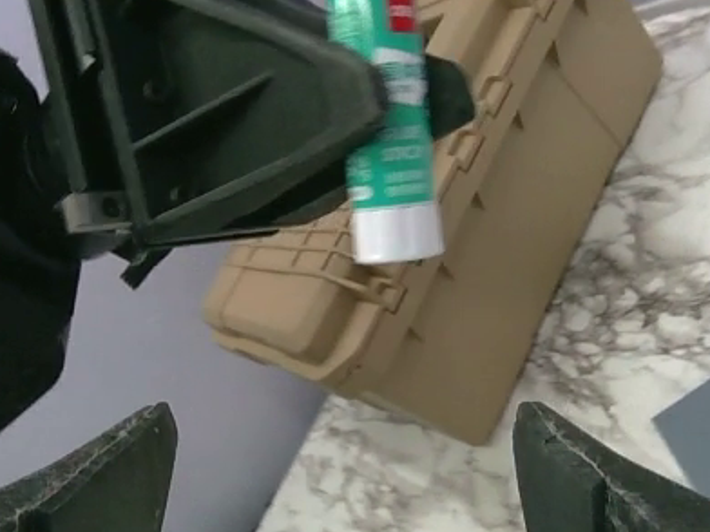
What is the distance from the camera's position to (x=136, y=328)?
2.473 feet

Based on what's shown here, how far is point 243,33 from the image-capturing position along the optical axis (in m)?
0.173

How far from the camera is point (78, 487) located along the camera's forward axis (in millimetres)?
101

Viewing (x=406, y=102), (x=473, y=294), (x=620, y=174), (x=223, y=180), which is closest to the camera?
(x=406, y=102)

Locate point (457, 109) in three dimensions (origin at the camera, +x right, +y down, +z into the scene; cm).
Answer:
(2.3, -3.5, 16.3)

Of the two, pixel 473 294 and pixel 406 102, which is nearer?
pixel 406 102

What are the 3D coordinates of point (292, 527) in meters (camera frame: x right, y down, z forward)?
(-0.067, 0.279, 0.737)

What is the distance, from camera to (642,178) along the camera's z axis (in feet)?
2.072

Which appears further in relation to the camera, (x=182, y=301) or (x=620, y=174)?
(x=182, y=301)

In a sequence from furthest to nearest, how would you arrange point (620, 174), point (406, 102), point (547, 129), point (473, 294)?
point (620, 174), point (547, 129), point (473, 294), point (406, 102)

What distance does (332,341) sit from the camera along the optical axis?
49.3 centimetres

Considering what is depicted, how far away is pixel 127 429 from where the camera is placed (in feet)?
0.423

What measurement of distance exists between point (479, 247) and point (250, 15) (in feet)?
1.362

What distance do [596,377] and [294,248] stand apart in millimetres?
258

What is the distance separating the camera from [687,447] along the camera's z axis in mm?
462

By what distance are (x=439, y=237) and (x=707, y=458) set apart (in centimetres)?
37.9

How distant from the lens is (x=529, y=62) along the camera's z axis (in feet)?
1.808

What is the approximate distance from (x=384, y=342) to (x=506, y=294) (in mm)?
143

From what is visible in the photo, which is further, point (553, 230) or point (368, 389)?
point (553, 230)

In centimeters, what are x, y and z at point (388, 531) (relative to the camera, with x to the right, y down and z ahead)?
(3.0, 24.2, 62.9)

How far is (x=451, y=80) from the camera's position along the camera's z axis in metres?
0.163

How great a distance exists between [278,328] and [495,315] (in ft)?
0.602

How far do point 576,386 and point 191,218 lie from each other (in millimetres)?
447
